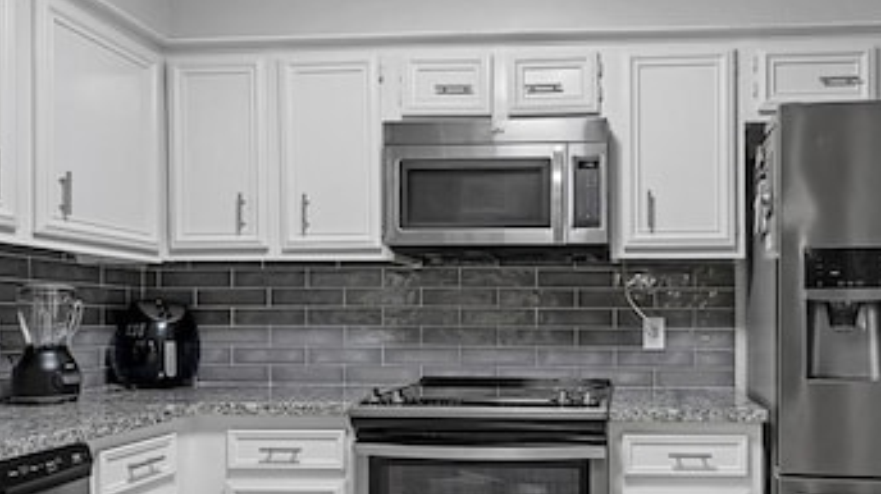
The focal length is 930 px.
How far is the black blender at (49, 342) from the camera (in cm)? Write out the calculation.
Edge pixels: (45, 283), (44, 403)
Real span ≈ 35.9 cm
Span in the image = √((45 − 44)² + (403 − 283)²) = 120 px
Depth = focal length × real span ÷ span in the image = 930 × 35.9 ÷ 120 = 278.2 cm
